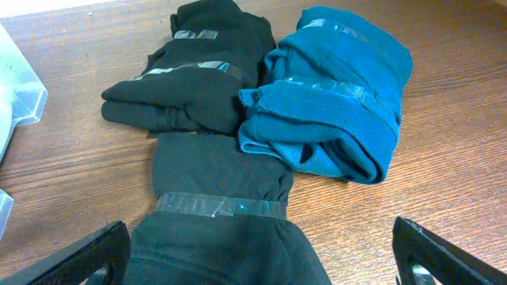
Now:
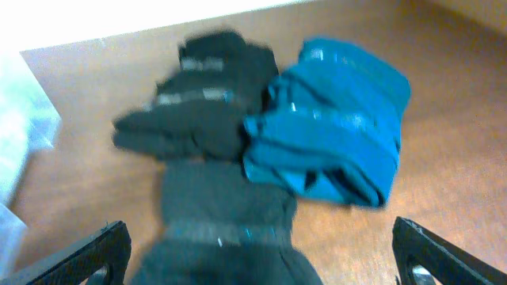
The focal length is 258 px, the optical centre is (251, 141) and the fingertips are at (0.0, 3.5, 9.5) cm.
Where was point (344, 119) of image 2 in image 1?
[344, 91]
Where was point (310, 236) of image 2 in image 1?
[306, 209]
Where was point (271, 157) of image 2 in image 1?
[267, 130]
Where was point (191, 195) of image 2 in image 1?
[183, 168]
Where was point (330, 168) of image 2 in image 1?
[328, 141]
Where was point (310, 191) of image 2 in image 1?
[307, 165]
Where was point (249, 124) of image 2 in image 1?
[245, 96]
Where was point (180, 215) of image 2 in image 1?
[172, 188]
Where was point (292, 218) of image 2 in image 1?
[288, 191]
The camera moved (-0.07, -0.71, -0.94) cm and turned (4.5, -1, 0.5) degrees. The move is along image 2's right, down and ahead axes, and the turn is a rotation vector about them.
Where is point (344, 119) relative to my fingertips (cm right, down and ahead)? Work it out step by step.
Match in image 1: (344, 91)
Lens distortion: small
Without the rotation = (344, 91) rotated by (-4.5, 1, -0.5) degrees = (348, 111)
Disparity in y = 111 − 119 = -8 px, too small to triangulate
Estimated depth ≈ 22.9 cm
Right of the camera = (x − centre x) × depth ÷ focal length = (344 − 251) × 22.9 ÷ 258 = 8.3 cm
Down from the camera = (y − centre y) × depth ÷ focal length = (119 − 141) × 22.9 ÷ 258 = -2.0 cm
From the fingertips = (right, down, depth) − fingertips = (8.3, -2.0, 22.9) − (0.0, 3.5, 9.5) = (8.3, -5.5, 13.4) cm
Between the fingers? no
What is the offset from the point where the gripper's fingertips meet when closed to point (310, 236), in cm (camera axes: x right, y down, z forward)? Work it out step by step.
Match in image 1: (306, 209)
Lens distortion: small
Without the rotation = (306, 209) rotated by (-4.5, 1, -0.5) degrees = (313, 231)
Disparity in y = 231 − 236 = -5 px, too small to triangulate
Estimated depth ≈ 22.3 cm
Right of the camera = (x − centre x) × depth ÷ focal length = (310 − 251) × 22.3 ÷ 258 = 5.1 cm
Down from the camera = (y − centre y) × depth ÷ focal length = (236 − 141) × 22.3 ÷ 258 = 8.2 cm
From the fingertips = (right, down, depth) − fingertips = (5.1, 8.2, 22.3) − (0.0, 3.5, 9.5) = (5.1, 4.7, 12.8) cm
Between the fingers? no
